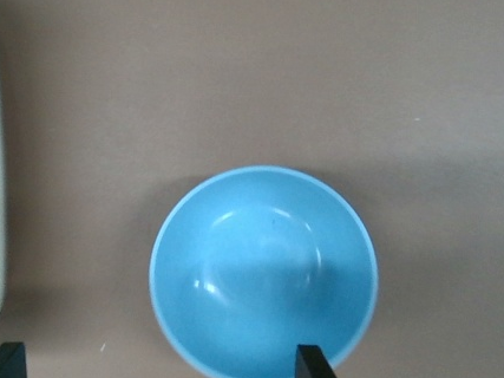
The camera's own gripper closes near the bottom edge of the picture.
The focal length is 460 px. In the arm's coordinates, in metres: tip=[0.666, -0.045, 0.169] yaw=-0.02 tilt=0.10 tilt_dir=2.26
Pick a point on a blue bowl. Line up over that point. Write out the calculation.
Blue bowl: at (262, 269)
Spot straight below the gripper: (189, 288)
Offset right in the image: about 0.051 m
Offset up in the image: about 0.011 m
Image right, in the arm's axes = (cos(yaw), sin(yaw)) = (cos(-0.02), sin(-0.02)) = (1.000, -0.020)
Image up, in the arm's axes = (-sin(yaw), cos(yaw)) = (0.020, 1.000)
Move = offset right * image right + offset up * image up = 0.051 * (1.000, -0.020) + 0.011 * (0.020, 1.000) = (0.051, 0.010) m
New position = tip + move = (0.666, -0.045) + (0.051, 0.010) = (0.717, -0.035) m
Distance to move = sqrt(0.051^2 + 0.010^2) = 0.052 m
Already lined up (within 0.02 m)? 0.052 >= 0.02, so no
